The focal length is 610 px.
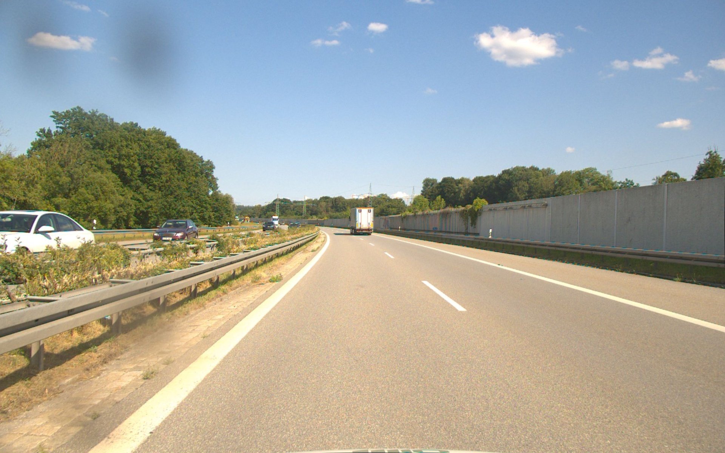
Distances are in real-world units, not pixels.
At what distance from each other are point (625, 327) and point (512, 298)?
3.94 meters

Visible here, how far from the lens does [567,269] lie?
833 inches

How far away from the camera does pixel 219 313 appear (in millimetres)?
10799

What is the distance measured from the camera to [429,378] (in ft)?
20.0

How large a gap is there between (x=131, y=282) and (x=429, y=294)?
25.2 ft

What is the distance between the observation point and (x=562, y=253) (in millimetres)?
28673

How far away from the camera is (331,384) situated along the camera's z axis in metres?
5.87

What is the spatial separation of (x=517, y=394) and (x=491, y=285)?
33.2 ft

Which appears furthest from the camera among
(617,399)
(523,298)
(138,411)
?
(523,298)

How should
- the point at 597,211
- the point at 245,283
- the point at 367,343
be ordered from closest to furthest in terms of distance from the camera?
the point at 367,343, the point at 245,283, the point at 597,211

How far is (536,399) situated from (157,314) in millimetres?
6195

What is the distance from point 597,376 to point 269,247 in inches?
653

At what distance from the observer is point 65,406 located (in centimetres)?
525

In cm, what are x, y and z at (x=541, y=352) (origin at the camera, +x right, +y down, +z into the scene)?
(210, 150, 740)

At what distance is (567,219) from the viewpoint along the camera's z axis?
3229cm

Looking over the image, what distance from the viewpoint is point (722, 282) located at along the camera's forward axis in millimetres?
16263

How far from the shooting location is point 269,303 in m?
11.8

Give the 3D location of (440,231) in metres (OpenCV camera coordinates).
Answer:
(7.94, 0.90, 67.70)

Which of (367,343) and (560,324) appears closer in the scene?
(367,343)

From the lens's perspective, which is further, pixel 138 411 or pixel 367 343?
pixel 367 343

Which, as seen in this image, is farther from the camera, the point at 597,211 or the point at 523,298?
the point at 597,211

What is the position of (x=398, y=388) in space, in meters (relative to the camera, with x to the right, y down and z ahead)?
(0.28, 1.47, 5.70)

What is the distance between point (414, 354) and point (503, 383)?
1485 mm
